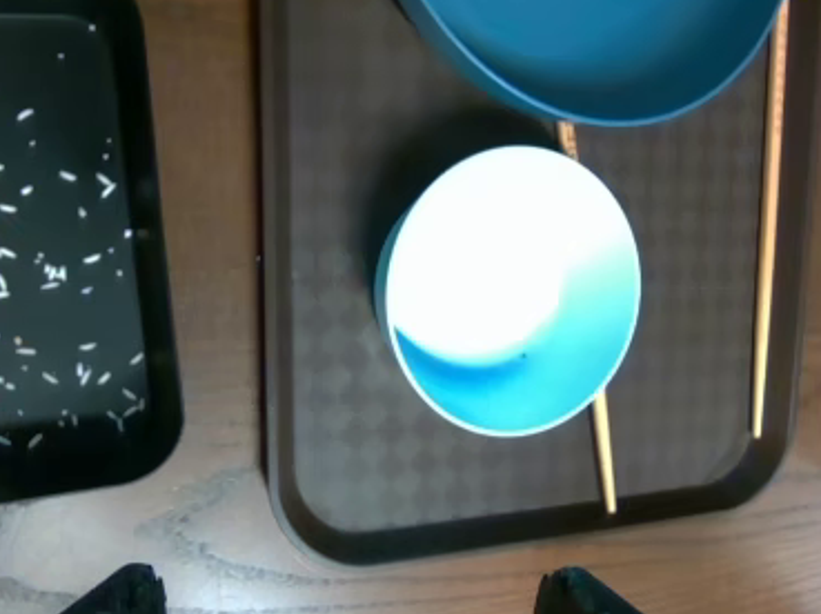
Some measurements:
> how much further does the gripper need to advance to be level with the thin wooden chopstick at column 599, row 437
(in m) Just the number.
0.251
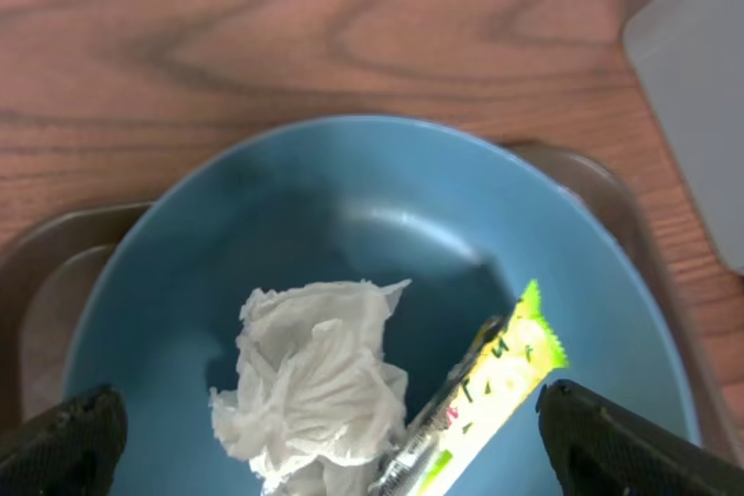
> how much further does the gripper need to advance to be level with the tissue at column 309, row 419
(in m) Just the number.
0.026
